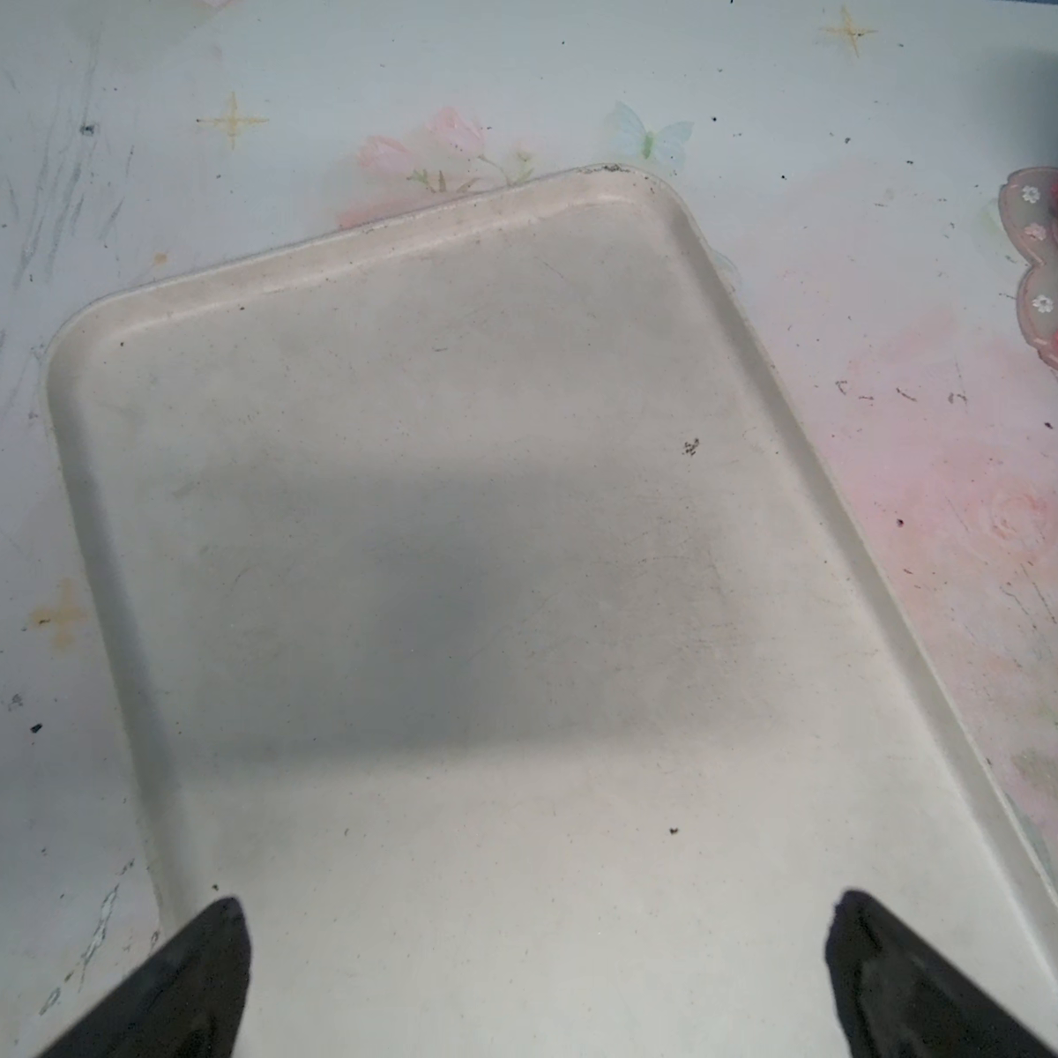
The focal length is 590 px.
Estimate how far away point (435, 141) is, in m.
0.27
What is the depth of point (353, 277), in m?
0.25
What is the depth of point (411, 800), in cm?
20.2
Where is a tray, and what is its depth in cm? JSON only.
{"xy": [537, 714], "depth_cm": 21.3}
